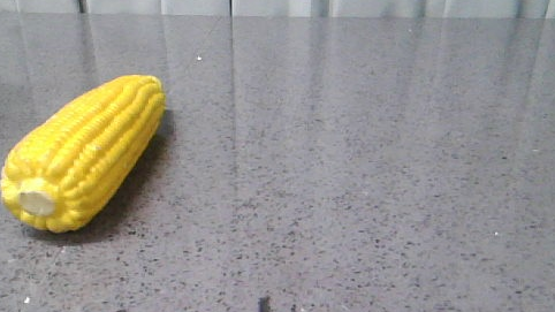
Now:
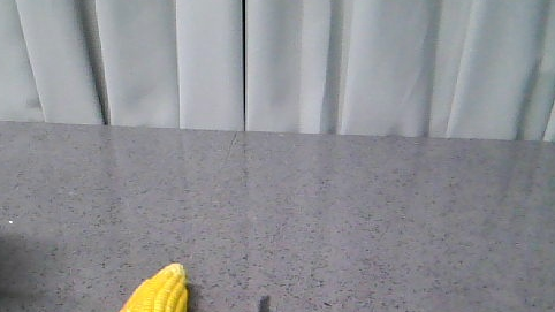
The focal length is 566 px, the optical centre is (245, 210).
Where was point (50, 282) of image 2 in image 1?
[13, 109]
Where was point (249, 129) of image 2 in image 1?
[235, 14]
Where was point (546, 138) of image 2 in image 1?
[548, 16]
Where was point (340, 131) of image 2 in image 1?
[331, 14]
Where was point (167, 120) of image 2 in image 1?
[148, 7]
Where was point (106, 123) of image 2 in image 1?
[83, 12]
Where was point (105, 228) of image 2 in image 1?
[77, 75]
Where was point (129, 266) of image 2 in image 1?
hidden
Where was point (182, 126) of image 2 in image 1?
[163, 12]
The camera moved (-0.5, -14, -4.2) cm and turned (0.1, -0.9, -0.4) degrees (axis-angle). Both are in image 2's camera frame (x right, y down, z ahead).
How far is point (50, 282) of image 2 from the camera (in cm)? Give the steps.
Match in image 1: (13, 109)
Lens distortion: small
Corrected for the turn = (13, 109) rotated by (-0.1, 0.9, 0.4) degrees = (24, 109)
Parallax in y = 109 - 282 = -173 px
Pixels from centre = 109 - 210 = -101 px
Depth = (focal length * move down - pixels from centre * move ahead) / parallax = (566 * (-14) - (-101) * (-4.2)) / (-173) = (-7924 - 424.2) / (-173) = -8348.2 / (-173) = 48.3 cm
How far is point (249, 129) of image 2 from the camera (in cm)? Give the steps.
Match in image 1: (235, 14)
Lens distortion: small
Corrected for the turn = (235, 14) rotated by (-0.1, 0.9, 0.4) degrees = (245, 15)
Parallax in y = 15 - 129 = -114 px
Pixels from centre = 15 - 210 = -195 px
Depth = (focal length * move down - pixels from centre * move ahead) / parallax = (566 * (-14) - (-195) * (-4.2)) / (-114) = (-7924 - 819) / (-114) = -8743 / (-114) = 76.7 cm
